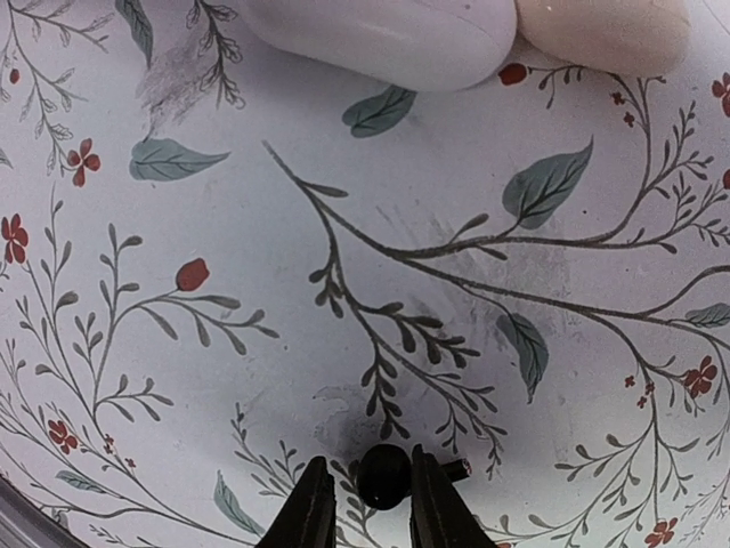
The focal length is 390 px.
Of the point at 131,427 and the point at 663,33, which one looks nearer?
the point at 663,33

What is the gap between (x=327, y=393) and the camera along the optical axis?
100mm

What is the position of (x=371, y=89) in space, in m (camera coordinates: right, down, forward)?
(0.001, -0.045, 0.090)

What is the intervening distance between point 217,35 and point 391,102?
53mm

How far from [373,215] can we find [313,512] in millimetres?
68

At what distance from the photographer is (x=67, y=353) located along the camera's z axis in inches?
4.12

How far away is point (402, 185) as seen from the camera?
93mm

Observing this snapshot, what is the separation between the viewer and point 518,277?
3.69 inches

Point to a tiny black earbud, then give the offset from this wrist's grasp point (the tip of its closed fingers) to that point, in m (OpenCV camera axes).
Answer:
(384, 477), offset (0.004, 0.004, 0.004)

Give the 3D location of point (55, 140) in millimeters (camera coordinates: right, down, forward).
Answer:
(-103, -43, 96)

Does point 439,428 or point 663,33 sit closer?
point 663,33

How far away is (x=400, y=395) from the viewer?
0.099 m

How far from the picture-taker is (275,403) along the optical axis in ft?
0.334

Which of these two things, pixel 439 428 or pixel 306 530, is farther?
pixel 439 428

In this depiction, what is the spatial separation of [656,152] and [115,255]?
16.1 cm

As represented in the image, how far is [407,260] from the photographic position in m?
0.095

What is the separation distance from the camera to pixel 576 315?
9.4 cm

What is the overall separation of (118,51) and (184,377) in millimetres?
103
